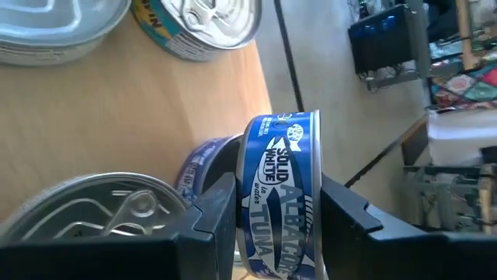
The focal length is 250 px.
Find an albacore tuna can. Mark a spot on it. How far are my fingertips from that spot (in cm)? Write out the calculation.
Where the fingertips would meet: at (277, 183), depth ≈ 10.9 cm
Albacore tuna can: at (278, 166), depth ≈ 9.4 cm
Forward = object depth − fingertip depth = 9.4 − 10.9 = -1.5 cm
Right of the fingertips ≈ -0.1 cm
Down from the fingertips ≈ -0.9 cm
Total distance = √(forward² + right² + down²) = √((-1.5)² + (-0.1)² + (-0.9)²) = 1.8 cm
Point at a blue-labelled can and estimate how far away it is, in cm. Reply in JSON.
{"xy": [211, 160], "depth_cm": 14.7}
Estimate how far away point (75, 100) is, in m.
0.129
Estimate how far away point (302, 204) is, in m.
0.089
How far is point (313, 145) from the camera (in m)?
0.096
